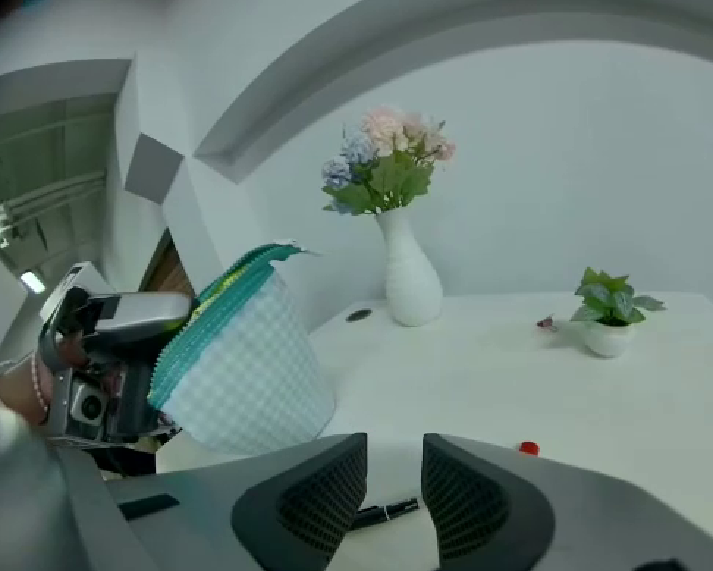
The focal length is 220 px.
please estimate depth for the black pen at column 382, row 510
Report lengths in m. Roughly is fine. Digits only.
0.11
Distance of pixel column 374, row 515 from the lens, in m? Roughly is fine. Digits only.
0.10
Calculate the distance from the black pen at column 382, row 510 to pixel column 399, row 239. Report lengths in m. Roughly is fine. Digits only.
0.34
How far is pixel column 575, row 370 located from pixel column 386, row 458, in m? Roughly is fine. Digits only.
0.21
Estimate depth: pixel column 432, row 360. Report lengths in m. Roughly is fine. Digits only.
0.27
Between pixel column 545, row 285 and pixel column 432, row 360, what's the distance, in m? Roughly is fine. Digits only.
0.45
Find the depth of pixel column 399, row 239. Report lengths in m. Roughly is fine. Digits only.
0.35
